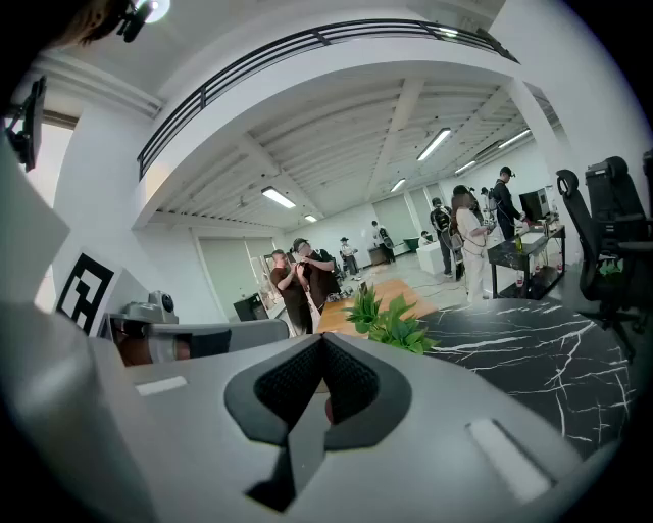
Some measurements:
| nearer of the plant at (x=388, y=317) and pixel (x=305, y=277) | the plant at (x=388, y=317) |
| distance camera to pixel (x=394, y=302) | 0.411 m |
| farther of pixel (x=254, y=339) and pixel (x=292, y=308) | pixel (x=292, y=308) |
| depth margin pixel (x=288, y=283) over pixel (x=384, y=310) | 0.663 m |
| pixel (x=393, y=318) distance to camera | 0.382 m |
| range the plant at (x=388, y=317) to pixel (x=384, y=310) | 0.963 m |
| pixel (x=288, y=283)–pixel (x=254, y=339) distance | 1.882 m |
